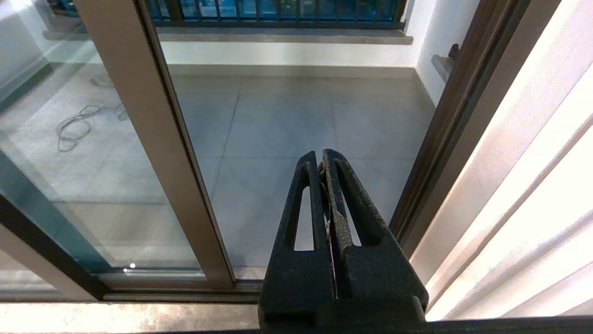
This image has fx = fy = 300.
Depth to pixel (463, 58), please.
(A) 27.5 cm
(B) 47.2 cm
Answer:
(B)
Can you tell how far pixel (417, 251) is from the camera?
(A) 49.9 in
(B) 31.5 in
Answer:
(B)
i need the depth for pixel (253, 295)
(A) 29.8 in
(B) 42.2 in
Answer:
(B)
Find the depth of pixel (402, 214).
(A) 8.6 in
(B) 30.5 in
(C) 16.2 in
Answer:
(B)
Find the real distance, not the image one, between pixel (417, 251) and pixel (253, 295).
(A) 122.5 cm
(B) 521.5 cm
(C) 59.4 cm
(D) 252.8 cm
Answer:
(C)
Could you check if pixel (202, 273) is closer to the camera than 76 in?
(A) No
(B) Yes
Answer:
(B)
